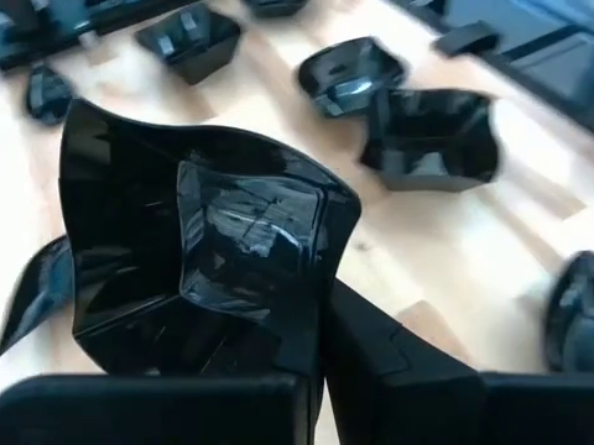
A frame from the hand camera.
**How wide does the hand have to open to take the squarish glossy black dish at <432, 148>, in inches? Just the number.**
3.3

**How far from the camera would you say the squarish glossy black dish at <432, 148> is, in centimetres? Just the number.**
29.9

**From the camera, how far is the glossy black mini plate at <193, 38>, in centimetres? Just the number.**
38.6

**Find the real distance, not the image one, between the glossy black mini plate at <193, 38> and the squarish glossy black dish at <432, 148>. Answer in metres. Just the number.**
0.249

